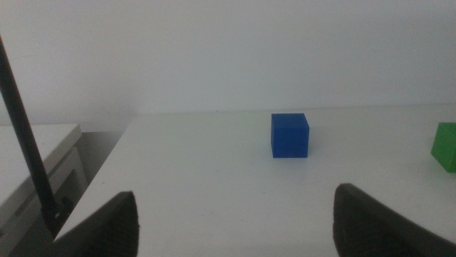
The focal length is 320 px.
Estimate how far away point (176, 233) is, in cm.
35.9
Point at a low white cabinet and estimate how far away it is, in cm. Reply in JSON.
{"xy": [16, 158], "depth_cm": 53.7}
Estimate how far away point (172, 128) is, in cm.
60.2
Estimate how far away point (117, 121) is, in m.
0.67
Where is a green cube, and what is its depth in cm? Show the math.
Position in the image: (444, 145)
Edge pixels: (443, 122), (443, 167)
Apparent size = 167 - 122 = 45 px
True size ≈ 6.1 cm
Depth = focal length × true size / apparent size = 320 × 6.1 / 45 = 43.4 cm
